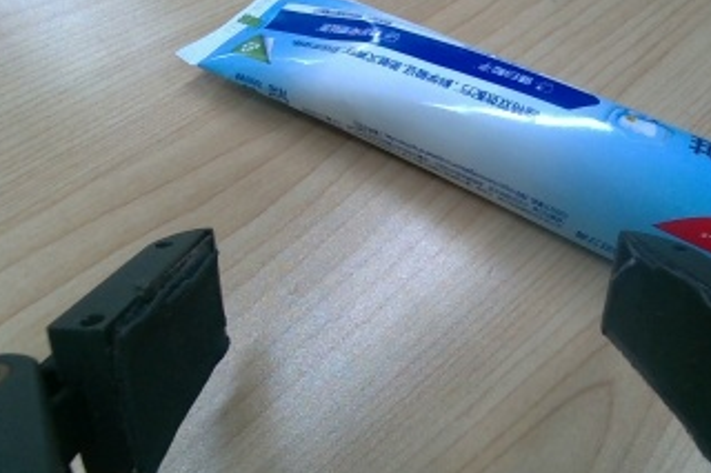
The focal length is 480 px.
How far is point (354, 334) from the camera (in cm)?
12.7
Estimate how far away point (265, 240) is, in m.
0.14
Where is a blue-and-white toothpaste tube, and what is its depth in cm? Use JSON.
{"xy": [572, 158], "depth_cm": 11.9}
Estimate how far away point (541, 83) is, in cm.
12.6
